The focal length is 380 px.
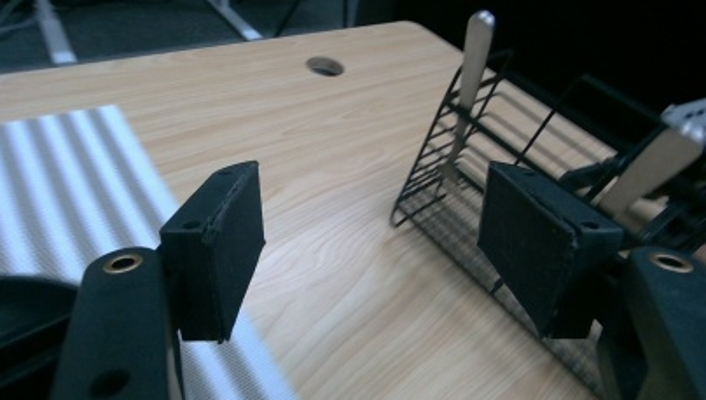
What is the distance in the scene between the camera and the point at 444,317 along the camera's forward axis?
27.6cm

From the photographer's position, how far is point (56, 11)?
1.664 m

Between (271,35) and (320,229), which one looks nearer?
(320,229)

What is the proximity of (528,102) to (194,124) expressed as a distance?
0.449m

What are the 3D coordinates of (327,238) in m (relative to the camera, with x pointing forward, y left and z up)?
(0.302, 0.020, -0.031)

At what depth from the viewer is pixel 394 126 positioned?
430 millimetres

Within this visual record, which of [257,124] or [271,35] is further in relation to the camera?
[271,35]

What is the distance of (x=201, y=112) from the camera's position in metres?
0.376

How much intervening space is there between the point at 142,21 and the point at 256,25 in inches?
20.57

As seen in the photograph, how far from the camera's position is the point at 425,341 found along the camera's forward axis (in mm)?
260

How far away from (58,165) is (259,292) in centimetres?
19.5

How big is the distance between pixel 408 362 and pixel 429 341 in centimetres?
2.3

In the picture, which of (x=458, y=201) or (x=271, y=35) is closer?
(x=458, y=201)

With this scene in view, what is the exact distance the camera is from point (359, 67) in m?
0.509

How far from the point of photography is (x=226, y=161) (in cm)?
33.7

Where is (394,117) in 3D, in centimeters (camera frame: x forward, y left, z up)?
(44.3, -4.8, 9.5)

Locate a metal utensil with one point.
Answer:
(470, 75)

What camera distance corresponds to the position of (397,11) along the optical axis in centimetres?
151.0
